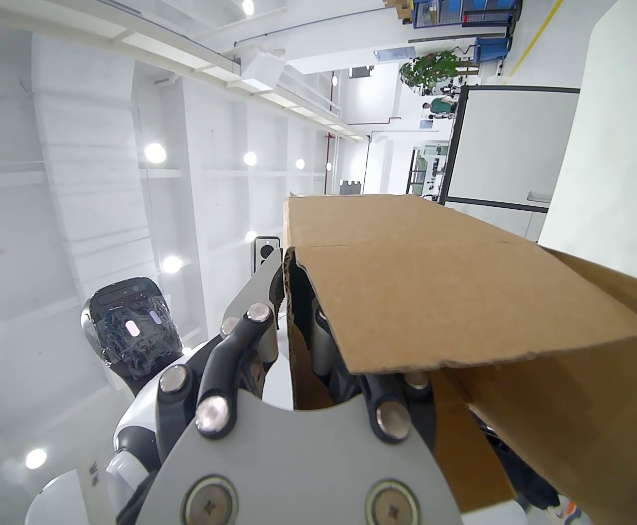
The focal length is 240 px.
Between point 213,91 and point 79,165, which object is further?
point 213,91

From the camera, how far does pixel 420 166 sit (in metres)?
6.233

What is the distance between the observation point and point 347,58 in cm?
450.6

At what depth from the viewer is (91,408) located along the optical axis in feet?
10.573

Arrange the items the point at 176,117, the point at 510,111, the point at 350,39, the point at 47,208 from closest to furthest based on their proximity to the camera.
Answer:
the point at 510,111
the point at 47,208
the point at 176,117
the point at 350,39

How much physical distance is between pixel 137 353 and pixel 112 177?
3628mm

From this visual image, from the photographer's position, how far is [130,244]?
3.337m

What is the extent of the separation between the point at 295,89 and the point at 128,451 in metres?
6.204

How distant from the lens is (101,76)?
2.743 m

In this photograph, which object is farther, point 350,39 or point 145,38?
point 350,39

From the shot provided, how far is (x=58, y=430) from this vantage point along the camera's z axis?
287.0 centimetres

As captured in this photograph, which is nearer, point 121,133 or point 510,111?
point 510,111

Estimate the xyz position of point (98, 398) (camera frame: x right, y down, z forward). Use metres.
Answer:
(-3.105, 2.078, 3.295)

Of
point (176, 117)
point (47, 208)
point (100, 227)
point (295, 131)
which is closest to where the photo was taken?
point (47, 208)

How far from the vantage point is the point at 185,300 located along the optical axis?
4.212 metres

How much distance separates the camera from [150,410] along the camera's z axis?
0.350m

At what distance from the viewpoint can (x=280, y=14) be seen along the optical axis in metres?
4.189

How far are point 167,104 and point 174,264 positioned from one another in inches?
100.92

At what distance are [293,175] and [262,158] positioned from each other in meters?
1.008

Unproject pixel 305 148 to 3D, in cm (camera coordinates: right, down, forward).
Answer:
(-15.9, -266.3, 594.4)

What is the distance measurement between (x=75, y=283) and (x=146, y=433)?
375.7cm

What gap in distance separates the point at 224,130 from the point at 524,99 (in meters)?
4.618

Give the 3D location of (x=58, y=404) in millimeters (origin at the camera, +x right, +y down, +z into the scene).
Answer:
(-3340, 1972, 2887)
